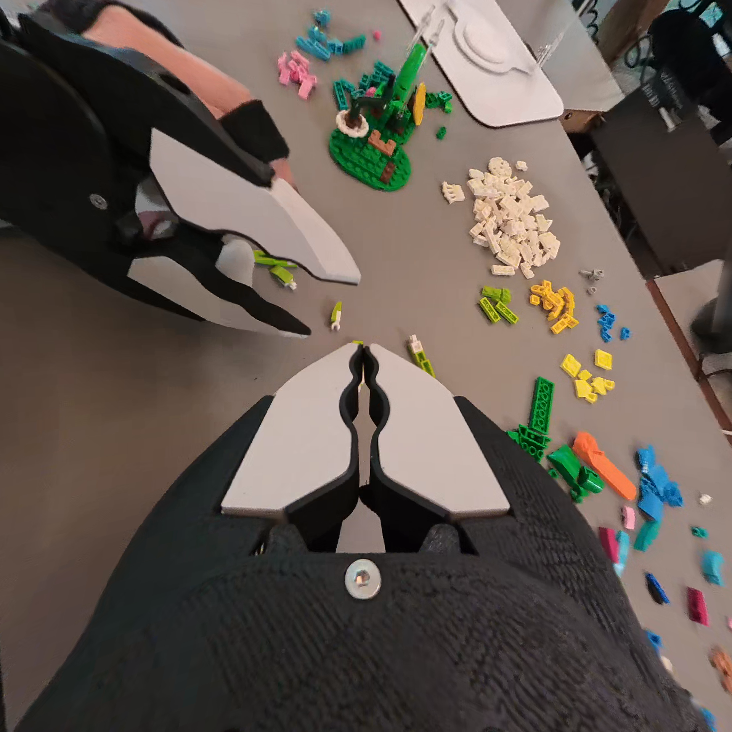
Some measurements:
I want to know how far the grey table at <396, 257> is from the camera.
26.7 cm.
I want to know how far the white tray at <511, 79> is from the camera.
38.7 cm.
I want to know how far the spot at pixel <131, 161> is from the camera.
12.0 cm.
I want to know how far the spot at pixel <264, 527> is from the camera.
6.2 cm.
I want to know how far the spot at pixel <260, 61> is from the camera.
28.2 cm.
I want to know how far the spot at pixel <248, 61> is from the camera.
27.7 cm.
